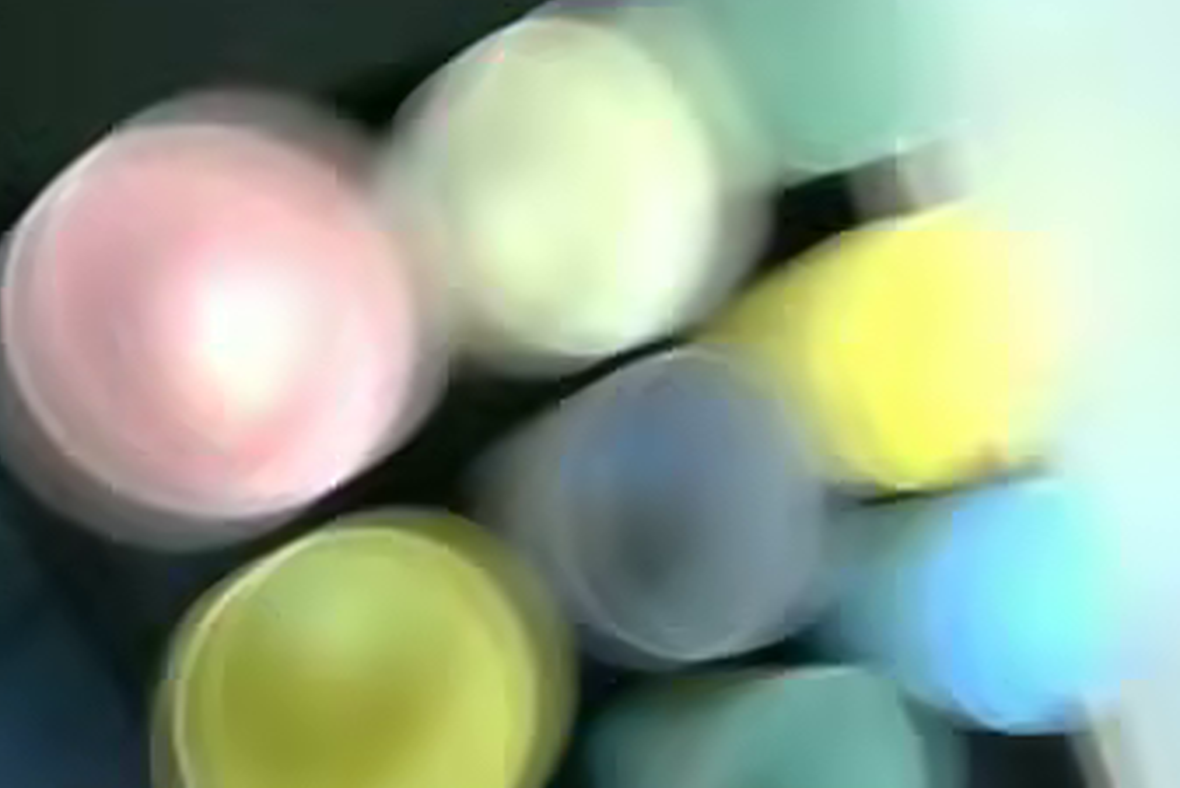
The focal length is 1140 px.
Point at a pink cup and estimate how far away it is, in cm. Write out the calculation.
Location: (201, 351)
Endpoints: (109, 139), (269, 524)
Size in the image = sqrt((269 - 109)**2 + (524 - 139)**2) = 417 px
Real size ~ 7.3 cm
Distance = focal length * real size / size in the image = 1140 * 7.3 / 417 = 20.0 cm
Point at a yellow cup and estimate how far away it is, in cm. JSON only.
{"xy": [365, 695], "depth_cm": 22.3}
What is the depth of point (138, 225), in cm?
20.1
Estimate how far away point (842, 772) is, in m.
0.288
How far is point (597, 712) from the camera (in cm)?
32.2
